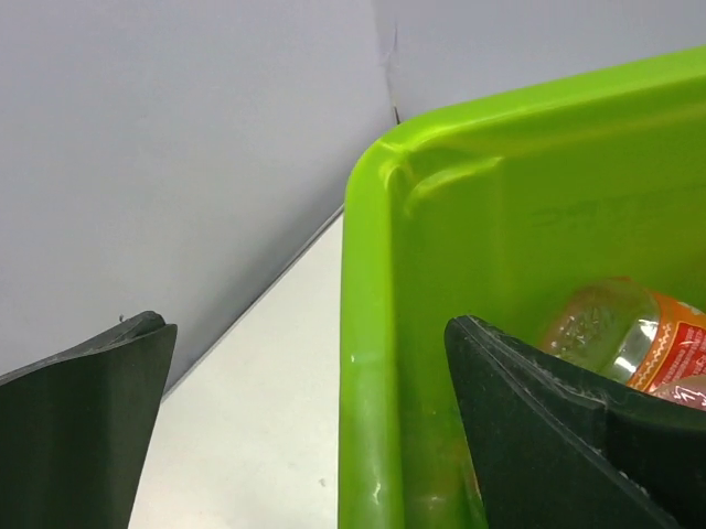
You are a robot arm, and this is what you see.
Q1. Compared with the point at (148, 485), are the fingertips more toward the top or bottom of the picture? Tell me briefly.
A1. The fingertips are nearer the top of the picture than the point at (148, 485).

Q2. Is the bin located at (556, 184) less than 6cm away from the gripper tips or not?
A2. No

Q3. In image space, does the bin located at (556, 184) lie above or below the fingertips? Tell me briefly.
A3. The bin located at (556, 184) appears above the fingertips in the 2D image.

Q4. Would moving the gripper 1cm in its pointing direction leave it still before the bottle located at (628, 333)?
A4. Yes

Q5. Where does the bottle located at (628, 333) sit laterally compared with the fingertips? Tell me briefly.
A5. 14.1cm to the right, roughly.

